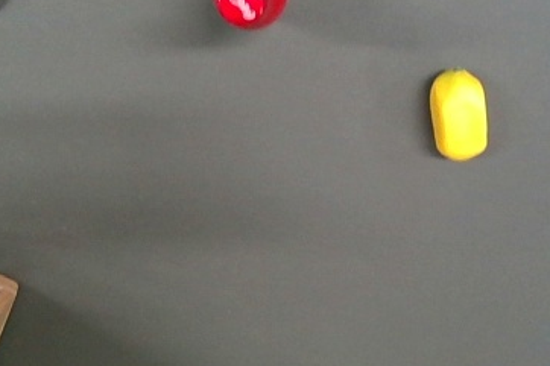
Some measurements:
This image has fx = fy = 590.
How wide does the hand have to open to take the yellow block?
0.045 metres.
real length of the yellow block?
0.078 metres.
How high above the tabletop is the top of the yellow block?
0.045 metres.
